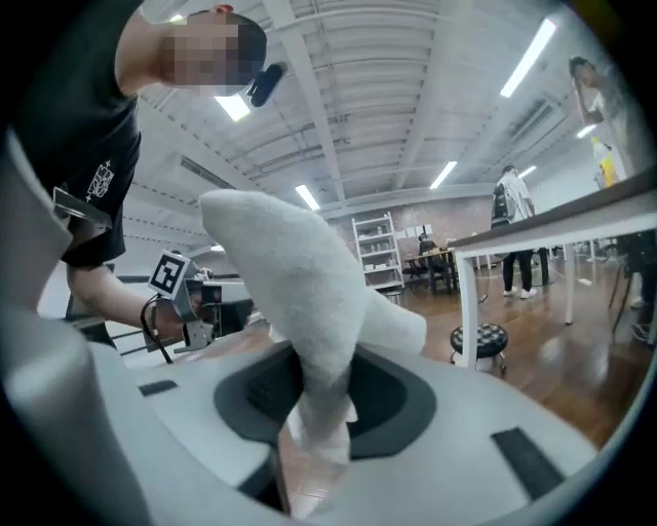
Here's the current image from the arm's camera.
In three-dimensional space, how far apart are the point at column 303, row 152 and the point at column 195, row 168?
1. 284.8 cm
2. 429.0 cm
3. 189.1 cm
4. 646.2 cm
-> 3.
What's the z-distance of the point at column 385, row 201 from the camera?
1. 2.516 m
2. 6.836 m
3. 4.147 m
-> 3.
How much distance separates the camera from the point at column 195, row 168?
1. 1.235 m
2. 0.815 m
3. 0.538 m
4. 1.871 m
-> 4.
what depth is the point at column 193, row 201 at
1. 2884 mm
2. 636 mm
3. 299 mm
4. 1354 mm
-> 1.
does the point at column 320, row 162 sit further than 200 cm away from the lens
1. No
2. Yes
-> 2.
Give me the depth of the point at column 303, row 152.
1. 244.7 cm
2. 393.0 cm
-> 1.
